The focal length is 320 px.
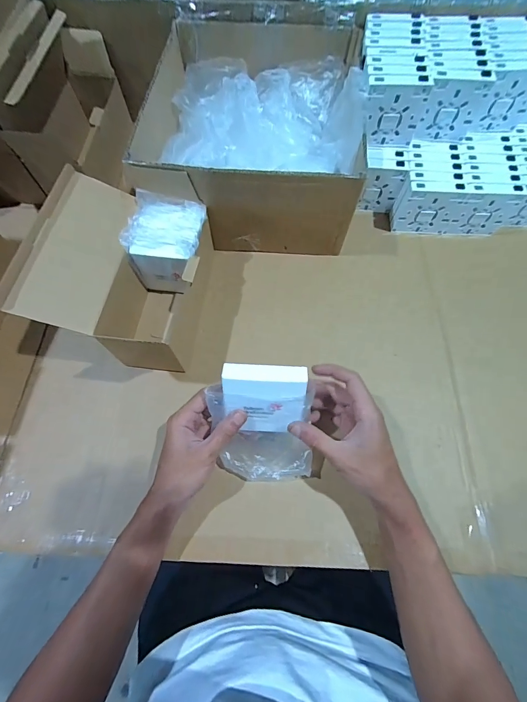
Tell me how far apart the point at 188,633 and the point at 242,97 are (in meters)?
0.735

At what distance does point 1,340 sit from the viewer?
0.471 m

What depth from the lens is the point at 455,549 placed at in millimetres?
365

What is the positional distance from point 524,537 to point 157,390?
50.9 centimetres

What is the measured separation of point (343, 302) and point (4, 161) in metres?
0.559

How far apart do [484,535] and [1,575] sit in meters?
1.312

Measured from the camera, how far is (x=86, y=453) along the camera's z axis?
1.368 ft

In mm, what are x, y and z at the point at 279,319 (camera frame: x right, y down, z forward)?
(23, -46, 476)

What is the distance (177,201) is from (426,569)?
1.677 ft

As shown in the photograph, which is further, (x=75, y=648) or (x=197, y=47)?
(x=197, y=47)

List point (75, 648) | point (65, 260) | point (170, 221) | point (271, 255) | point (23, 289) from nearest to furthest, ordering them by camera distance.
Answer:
point (75, 648)
point (23, 289)
point (65, 260)
point (170, 221)
point (271, 255)

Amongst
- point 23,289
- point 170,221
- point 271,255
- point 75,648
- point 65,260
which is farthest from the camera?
point 271,255

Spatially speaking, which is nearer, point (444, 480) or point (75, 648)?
point (75, 648)

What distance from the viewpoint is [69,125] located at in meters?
0.583

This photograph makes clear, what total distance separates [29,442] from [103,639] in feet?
0.801

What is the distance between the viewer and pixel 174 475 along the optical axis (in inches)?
13.10

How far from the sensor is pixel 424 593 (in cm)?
30.1

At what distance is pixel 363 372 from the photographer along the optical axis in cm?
46.0

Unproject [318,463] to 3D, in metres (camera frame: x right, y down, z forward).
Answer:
(0.068, 0.141, 0.402)

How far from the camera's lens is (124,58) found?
0.563 m

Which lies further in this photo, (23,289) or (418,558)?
(23,289)

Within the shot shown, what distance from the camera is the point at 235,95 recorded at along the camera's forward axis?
0.485 m

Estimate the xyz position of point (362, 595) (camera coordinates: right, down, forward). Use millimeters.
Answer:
(139, 346, 454)
